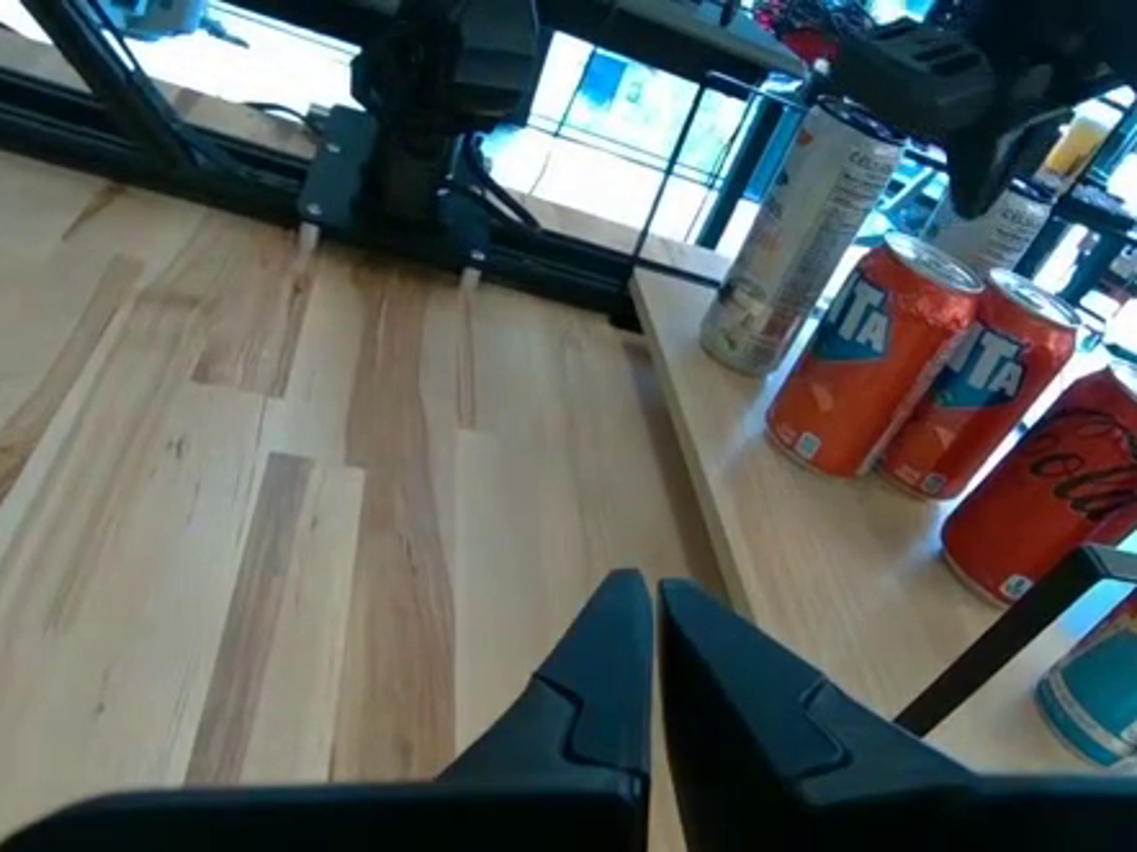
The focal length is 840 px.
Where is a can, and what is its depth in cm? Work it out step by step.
Pixel: (893, 325)
Edges: (803, 459), (940, 254)
Size in the image = √((940 − 803)² + (459 − 254)²) = 247 px
Physical size ≈ 12.4 cm
Depth = focal length × physical size / size in the image = 840 × 12.4 / 247 = 42.2 cm
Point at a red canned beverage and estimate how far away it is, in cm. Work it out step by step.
Pixel: (1014, 351)
Edges: (925, 494), (1044, 292)
Size in the image = √((1044 − 925)² + (494 − 292)²) = 234 px
Physical size ≈ 12.2 cm
Depth = focal length × physical size / size in the image = 840 × 12.2 / 234 = 43.8 cm
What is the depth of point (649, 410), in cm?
53.7
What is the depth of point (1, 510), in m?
0.31
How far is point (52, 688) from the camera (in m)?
0.27
